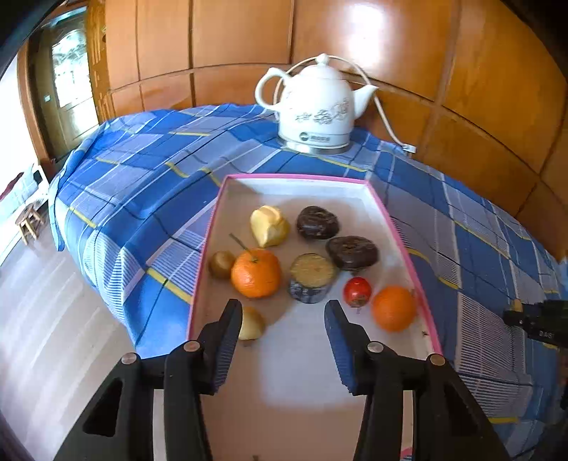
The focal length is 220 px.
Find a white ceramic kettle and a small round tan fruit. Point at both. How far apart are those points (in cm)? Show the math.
White ceramic kettle: at (318, 107), depth ≈ 31.3 cm
Small round tan fruit: at (222, 261), depth ≈ 18.1 cm
Difference in the image plane ≈ 27.4 cm
Depth difference = 31.3 - 18.1 = 13.2 cm
Straight-line distance = √(difference in the image plane² + depth difference²) = √(27.4² + 13.2²) = 30.4 cm
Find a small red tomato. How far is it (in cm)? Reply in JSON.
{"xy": [358, 290], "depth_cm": 16.8}
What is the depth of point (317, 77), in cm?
29.4
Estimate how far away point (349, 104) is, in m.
0.319
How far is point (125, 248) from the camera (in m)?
0.185
